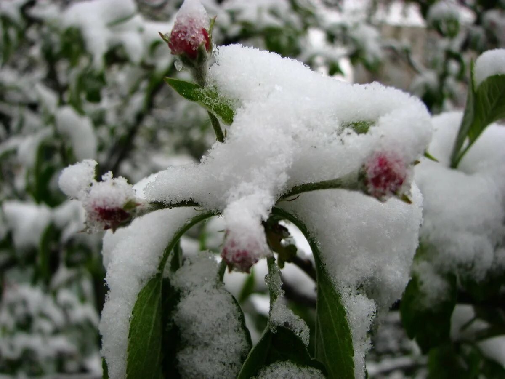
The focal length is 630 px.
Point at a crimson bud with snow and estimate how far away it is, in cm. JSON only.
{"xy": [384, 174], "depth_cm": 12.8}
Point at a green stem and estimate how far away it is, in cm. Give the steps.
Pixel: (323, 185)
Endpoints: (283, 194), (356, 180)
Size in the image = √((356 − 283)² + (194 − 180)²) = 74 px
Actual size ≈ 1.7 cm
Distance = focal length × actual size ÷ size in the image = 630 × 1.7 ÷ 74 = 14.5 cm
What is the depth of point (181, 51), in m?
0.143
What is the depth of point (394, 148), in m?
0.129
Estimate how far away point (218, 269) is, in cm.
17.5
